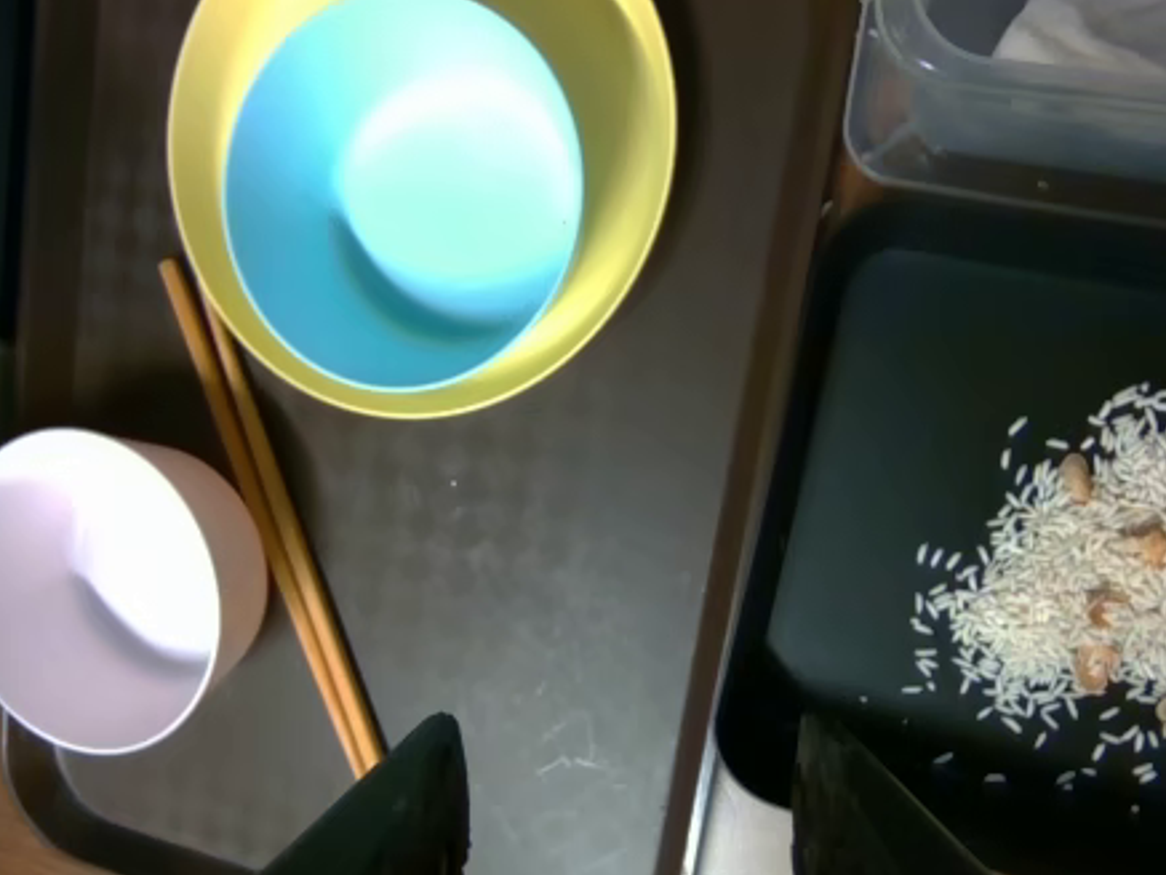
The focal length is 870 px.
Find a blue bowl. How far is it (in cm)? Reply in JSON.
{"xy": [404, 177], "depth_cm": 30.6}
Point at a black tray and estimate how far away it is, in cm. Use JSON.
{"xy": [991, 313], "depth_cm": 27.2}
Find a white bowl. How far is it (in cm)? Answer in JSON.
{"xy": [102, 556], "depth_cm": 35.9}
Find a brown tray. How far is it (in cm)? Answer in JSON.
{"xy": [529, 526], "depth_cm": 31.5}
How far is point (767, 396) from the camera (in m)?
0.289
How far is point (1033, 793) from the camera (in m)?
0.287
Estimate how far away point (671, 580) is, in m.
0.305
